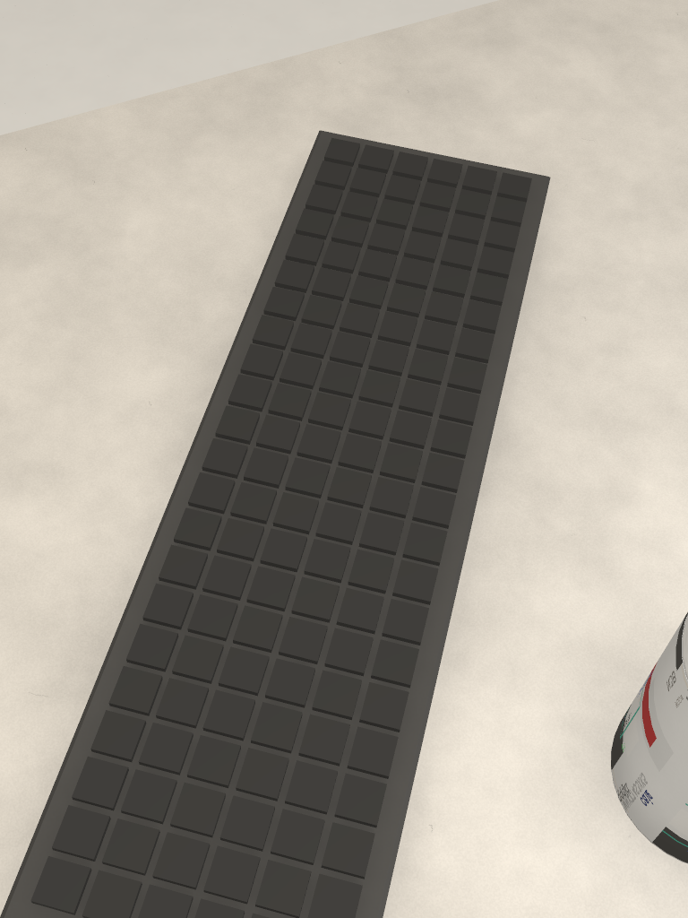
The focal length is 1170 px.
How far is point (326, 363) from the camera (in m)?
0.55
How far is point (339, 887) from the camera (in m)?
0.42
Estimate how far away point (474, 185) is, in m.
0.62
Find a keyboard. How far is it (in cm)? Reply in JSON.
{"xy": [302, 563], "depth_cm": 49.2}
